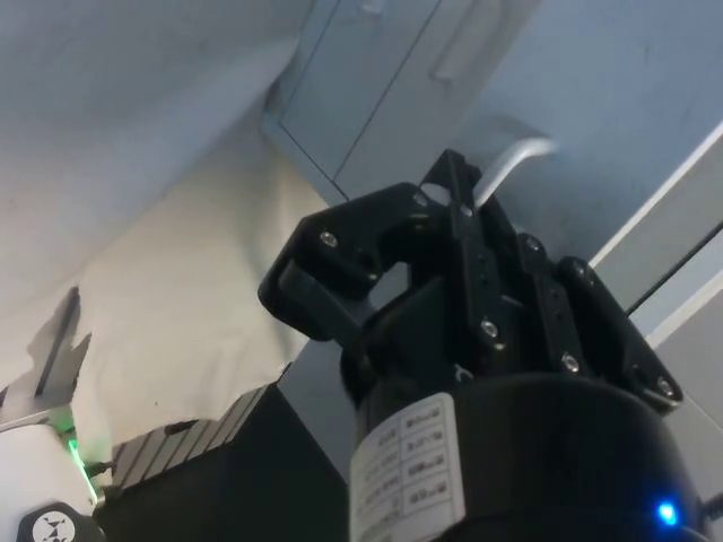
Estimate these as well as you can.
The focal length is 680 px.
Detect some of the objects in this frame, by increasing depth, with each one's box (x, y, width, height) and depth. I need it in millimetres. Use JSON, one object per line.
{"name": "white cloth", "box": [0, 0, 311, 388], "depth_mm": 477}
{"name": "light gray cabinet", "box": [263, 0, 276, 203], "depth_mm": 518}
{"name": "white cloth", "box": [72, 117, 251, 344], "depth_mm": 769}

